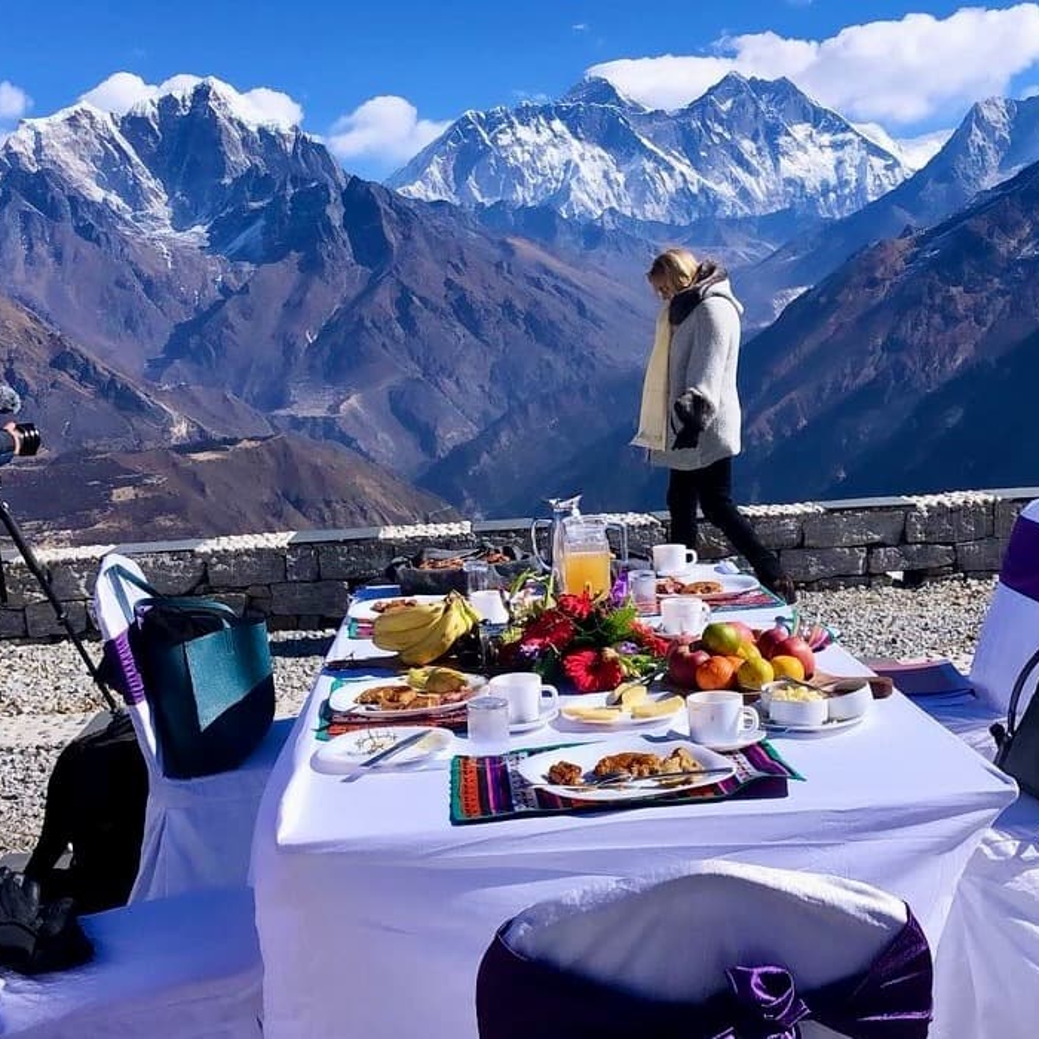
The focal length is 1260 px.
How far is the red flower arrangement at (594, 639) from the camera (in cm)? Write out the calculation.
Edge pixels: (504, 635), (666, 658)
True span across the line of sight ≈ 33.5 cm
Span in the image = sqrt((666 - 504)^2 + (658 - 635)^2) = 164 px
Depth = focal length * true span / span in the image = 1260 * 33.5 / 164 = 257.4 cm
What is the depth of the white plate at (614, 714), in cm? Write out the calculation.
Edge pixels: (559, 710), (682, 710)
True span across the line of sight ≈ 21.5 cm
Span in the image = 682 - 559 = 123 px
Depth = focal length * true span / span in the image = 1260 * 21.5 / 123 = 220.2 cm
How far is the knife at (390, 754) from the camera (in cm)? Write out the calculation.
Edge pixels: (343, 781), (431, 729)
True span across the line of sight ≈ 17.1 cm
Span in the image = sqrt((431 - 343)^2 + (781 - 729)^2) = 102 px
Depth = focal length * true span / span in the image = 1260 * 17.1 / 102 = 211.2 cm
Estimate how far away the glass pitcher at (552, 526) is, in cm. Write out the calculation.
Edge pixels: (577, 493), (542, 568)
True span across the line of sight ≈ 20.4 cm
Span in the image = sqrt((577 - 542)^2 + (568 - 493)^2) = 83 px
Depth = focal length * true span / span in the image = 1260 * 20.4 / 83 = 309.7 cm
